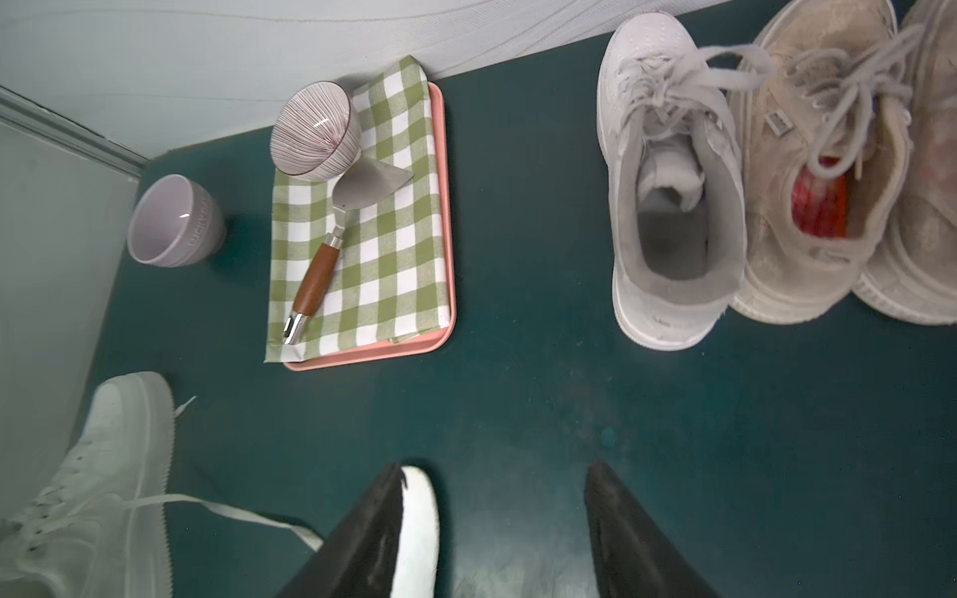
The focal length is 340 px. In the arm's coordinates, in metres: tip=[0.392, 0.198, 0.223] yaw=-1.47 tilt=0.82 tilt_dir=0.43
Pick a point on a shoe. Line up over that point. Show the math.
Shoe: pixel (666, 123)
Where the gripper would land: (565, 434)
Offset right in the picture: about 0.084 m
Offset up in the picture: about 0.179 m
Picture right, in the arm's axes = (cos(yaw), sin(yaw)) = (cos(-1.47), sin(-1.47)) = (0.101, -0.995)
Picture up, in the arm's axes = (-sin(yaw), cos(yaw)) = (0.995, 0.101)
Move = offset right * picture right + offset up * picture up = 0.084 * (0.101, -0.995) + 0.179 * (0.995, 0.101) = (0.187, -0.066) m
New position = tip + move = (0.392, 0.198) + (0.187, -0.066) = (0.579, 0.132) m
Length of the move = sqrt(0.187^2 + (-0.066)^2) = 0.198 m
Lined up before the move (within 0.02 m)? 0.198 >= 0.02, so no
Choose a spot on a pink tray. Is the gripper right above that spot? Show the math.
Pink tray: pixel (387, 350)
Where the gripper would land: (565, 434)
Offset right in the picture: about -0.178 m
Offset up in the picture: about 0.072 m
Picture right, in the arm's axes = (cos(yaw), sin(yaw)) = (cos(-1.47), sin(-1.47)) = (0.101, -0.995)
Picture up, in the arm's axes = (-sin(yaw), cos(yaw)) = (0.995, 0.101)
Move = offset right * picture right + offset up * picture up = -0.178 * (0.101, -0.995) + 0.072 * (0.995, 0.101) = (0.054, 0.184) m
New position = tip + move = (0.392, 0.198) + (0.054, 0.184) = (0.446, 0.382) m
Length of the move = sqrt(0.054^2 + 0.184^2) = 0.192 m
Lined up (within 0.02 m)? 0.192 >= 0.02, so no
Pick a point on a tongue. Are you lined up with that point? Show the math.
Tongue: pixel (669, 169)
Where the gripper would land: (565, 434)
Offset right in the picture: about 0.085 m
Offset up in the picture: about 0.155 m
Picture right, in the arm's axes = (cos(yaw), sin(yaw)) = (cos(-1.47), sin(-1.47)) = (0.101, -0.995)
Picture up, in the arm's axes = (-sin(yaw), cos(yaw)) = (0.995, 0.101)
Move = offset right * picture right + offset up * picture up = 0.085 * (0.101, -0.995) + 0.155 * (0.995, 0.101) = (0.163, -0.069) m
New position = tip + move = (0.392, 0.198) + (0.163, -0.069) = (0.555, 0.129) m
Length of the move = sqrt(0.163^2 + (-0.069)^2) = 0.177 m
Lined up (within 0.02 m)? 0.177 >= 0.02, so no
